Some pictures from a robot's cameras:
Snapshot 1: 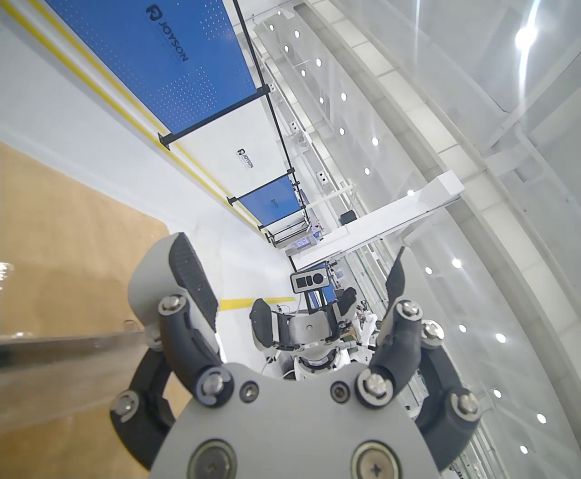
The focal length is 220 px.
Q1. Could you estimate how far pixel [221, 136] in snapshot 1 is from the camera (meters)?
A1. 2.34

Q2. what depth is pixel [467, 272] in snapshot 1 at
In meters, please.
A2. 7.13

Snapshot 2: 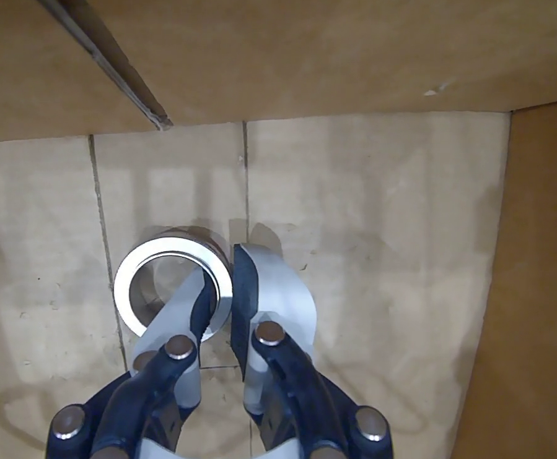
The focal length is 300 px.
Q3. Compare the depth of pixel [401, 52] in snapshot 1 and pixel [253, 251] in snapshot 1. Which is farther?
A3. pixel [401, 52] in snapshot 1

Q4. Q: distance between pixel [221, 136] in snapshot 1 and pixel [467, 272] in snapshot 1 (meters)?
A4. 8.46

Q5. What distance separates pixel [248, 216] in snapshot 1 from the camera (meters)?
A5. 4.19

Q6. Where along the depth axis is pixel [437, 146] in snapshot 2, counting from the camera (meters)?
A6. 0.15

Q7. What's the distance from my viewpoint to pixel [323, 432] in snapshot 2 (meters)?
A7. 0.06

